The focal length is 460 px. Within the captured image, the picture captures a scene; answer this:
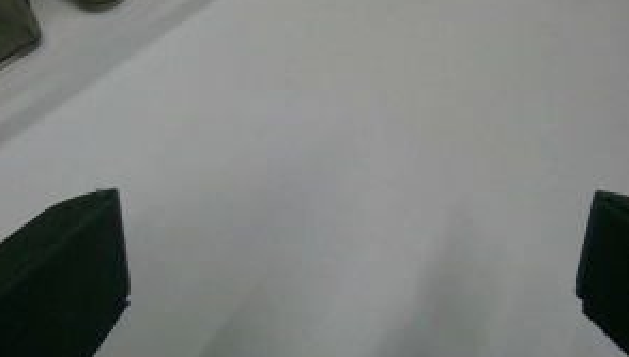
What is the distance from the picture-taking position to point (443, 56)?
0.690ft

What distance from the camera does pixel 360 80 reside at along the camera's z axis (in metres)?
0.194

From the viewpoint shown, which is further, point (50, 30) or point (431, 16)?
point (431, 16)

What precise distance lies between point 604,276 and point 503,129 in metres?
0.115

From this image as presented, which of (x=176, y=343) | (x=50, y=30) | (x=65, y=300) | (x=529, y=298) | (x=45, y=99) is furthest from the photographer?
(x=50, y=30)

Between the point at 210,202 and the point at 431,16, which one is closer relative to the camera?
the point at 210,202

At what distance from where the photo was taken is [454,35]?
221mm

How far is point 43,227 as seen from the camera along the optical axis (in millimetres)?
70

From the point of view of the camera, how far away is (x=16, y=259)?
0.061m

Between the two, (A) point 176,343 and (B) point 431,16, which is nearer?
(A) point 176,343

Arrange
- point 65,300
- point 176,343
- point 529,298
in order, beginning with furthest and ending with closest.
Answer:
point 529,298 > point 176,343 > point 65,300

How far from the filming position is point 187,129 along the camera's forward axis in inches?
6.58

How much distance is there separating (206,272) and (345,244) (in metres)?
0.043

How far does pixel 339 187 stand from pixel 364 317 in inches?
1.80

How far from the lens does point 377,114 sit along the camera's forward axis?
18.3cm

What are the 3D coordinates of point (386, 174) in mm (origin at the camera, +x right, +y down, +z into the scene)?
(25, -2, 165)

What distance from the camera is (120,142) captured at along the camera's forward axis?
0.525ft

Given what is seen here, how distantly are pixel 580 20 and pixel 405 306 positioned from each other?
198mm

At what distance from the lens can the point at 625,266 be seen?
0.075m

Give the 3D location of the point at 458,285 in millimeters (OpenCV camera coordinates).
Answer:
(44, 33, 142)

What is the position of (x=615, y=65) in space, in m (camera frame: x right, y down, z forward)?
(0.144, -0.054, 0.222)

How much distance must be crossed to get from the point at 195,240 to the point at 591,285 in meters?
0.103

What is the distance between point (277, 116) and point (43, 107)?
0.277 ft
